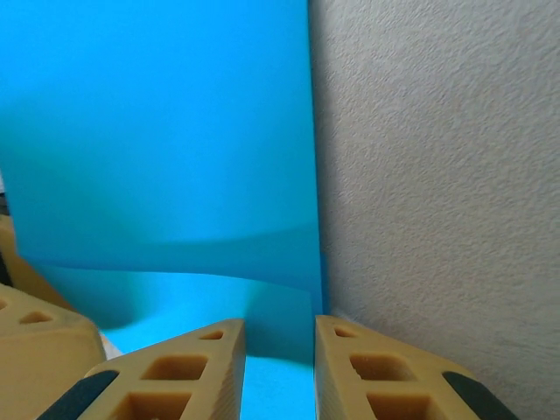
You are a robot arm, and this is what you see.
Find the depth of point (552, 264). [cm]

6.4 cm

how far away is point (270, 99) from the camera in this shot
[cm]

9.5 cm

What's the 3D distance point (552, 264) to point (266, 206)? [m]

0.068 m

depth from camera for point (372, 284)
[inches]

3.7 in

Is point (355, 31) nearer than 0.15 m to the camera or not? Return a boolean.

True

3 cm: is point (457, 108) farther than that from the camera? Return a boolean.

True

